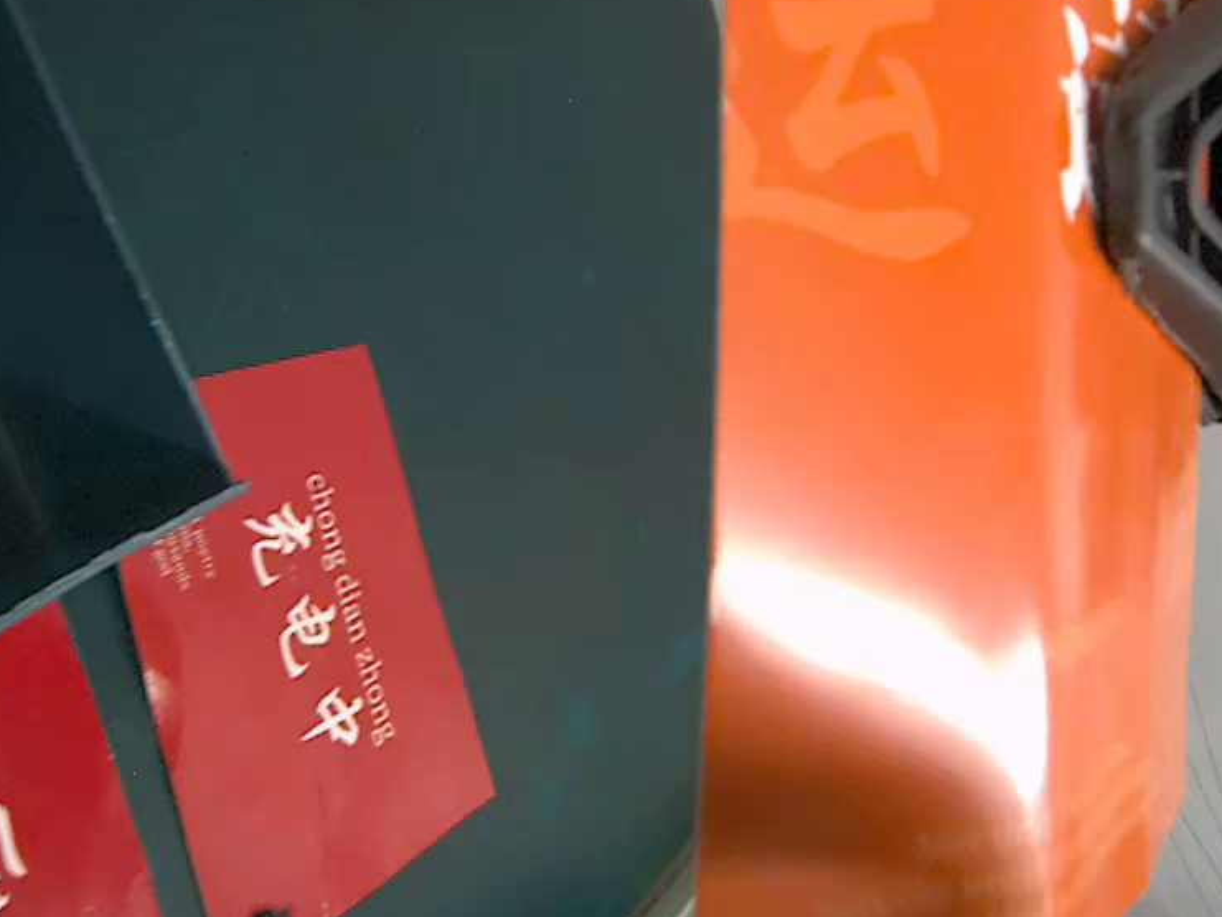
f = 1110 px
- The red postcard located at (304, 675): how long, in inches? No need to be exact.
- 5 inches
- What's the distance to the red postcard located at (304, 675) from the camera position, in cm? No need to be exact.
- 30 centimeters
